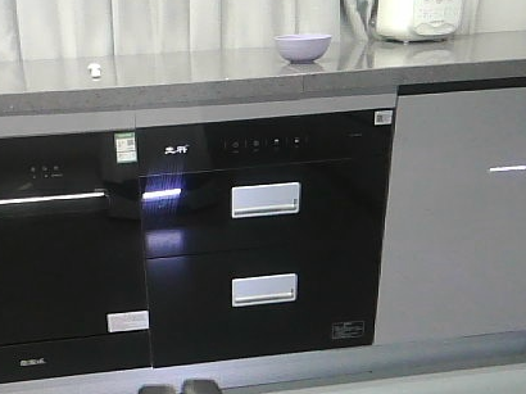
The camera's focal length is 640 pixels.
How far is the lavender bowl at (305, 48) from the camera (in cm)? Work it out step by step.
Physical size ≈ 11.2 cm
Endpoints: (279, 50), (327, 48)
Size in pixels = sqrt((327 - 279)^2 + (50 - 48)^2) = 48 px
Depth = focal length * physical size / size in pixels = 640 * 11.2 / 48 = 149.3 cm
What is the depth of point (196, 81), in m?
1.35
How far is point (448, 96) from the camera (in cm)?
143.6
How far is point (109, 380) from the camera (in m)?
1.65
